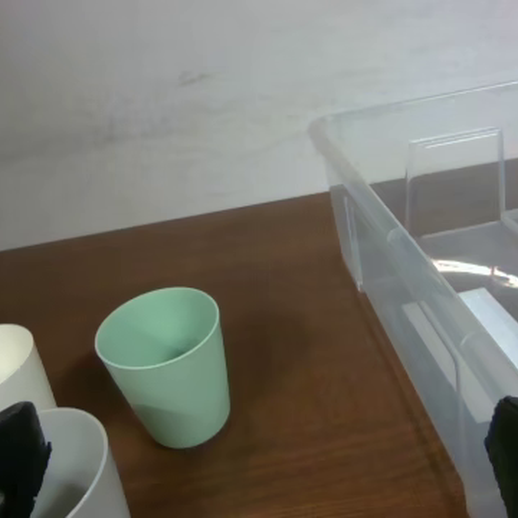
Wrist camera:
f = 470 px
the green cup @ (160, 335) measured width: 7 centimetres
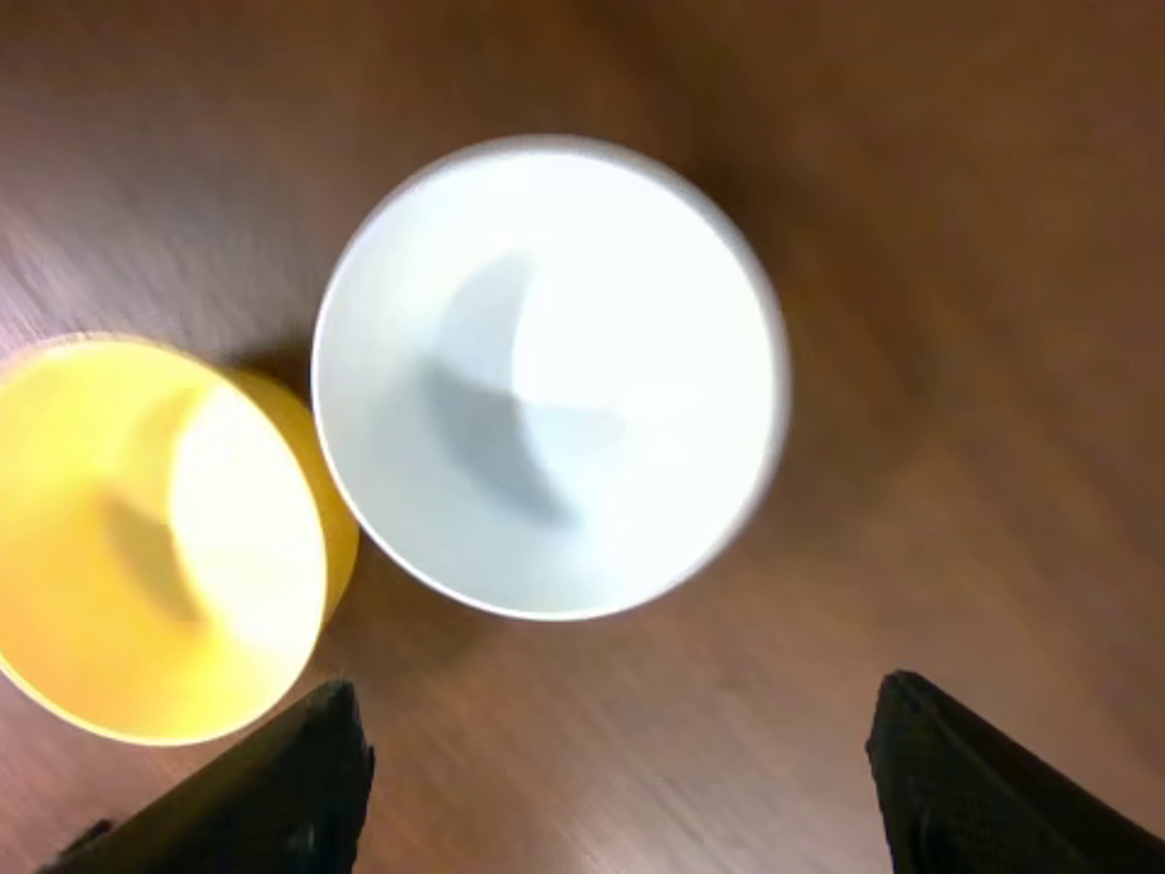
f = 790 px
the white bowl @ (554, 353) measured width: 12 centimetres
